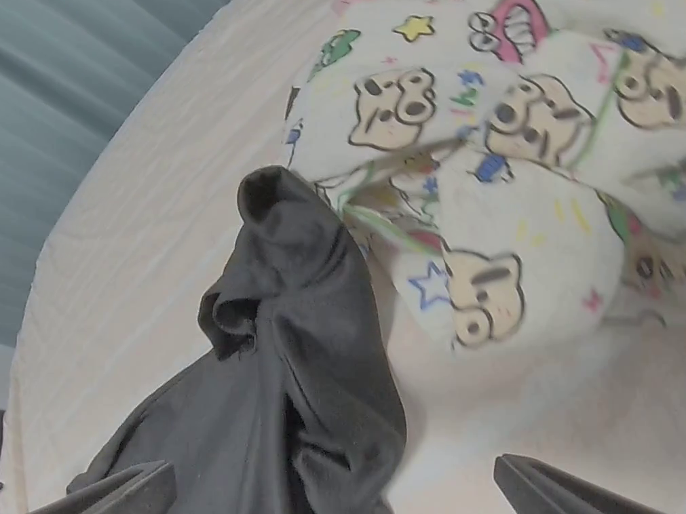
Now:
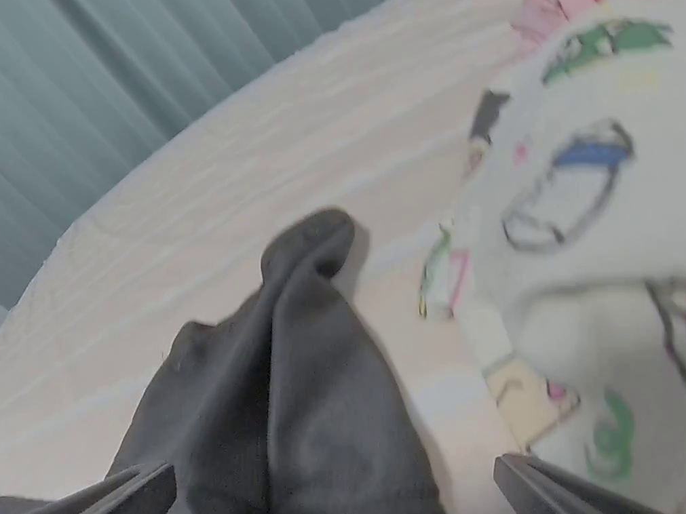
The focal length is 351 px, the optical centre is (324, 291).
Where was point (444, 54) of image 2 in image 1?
[303, 30]
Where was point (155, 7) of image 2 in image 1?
[60, 23]
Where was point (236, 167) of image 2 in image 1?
[174, 158]
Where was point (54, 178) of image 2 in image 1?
[13, 207]
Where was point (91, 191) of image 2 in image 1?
[51, 208]
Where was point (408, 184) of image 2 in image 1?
[276, 149]
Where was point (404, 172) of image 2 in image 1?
[274, 140]
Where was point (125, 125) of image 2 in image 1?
[64, 138]
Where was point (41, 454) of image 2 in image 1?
[97, 400]
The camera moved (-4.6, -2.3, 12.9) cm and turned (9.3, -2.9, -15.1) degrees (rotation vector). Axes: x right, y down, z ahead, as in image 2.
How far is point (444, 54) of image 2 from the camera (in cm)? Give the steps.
Match in image 1: (303, 30)
Lens distortion: too large to triangulate
Depth by eye ≈ 29.3 cm
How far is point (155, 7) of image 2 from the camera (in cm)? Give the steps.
Match in image 1: (60, 23)
Lens distortion: too large to triangulate
Depth by eye ≈ 89.2 cm
